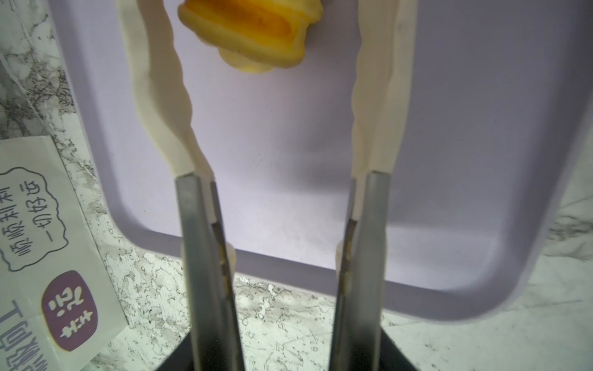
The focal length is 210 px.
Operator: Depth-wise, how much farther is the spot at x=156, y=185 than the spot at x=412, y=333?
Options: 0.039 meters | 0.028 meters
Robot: 0.028 meters
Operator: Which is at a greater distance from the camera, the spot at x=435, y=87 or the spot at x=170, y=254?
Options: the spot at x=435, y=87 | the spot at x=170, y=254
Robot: the spot at x=170, y=254
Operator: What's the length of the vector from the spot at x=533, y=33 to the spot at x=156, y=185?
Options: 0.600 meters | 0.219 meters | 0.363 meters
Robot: 0.219 meters
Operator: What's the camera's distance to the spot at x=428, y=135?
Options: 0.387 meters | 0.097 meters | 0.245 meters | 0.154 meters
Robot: 0.097 meters
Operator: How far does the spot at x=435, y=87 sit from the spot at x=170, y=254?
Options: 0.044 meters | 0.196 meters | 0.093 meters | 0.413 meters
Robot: 0.196 meters
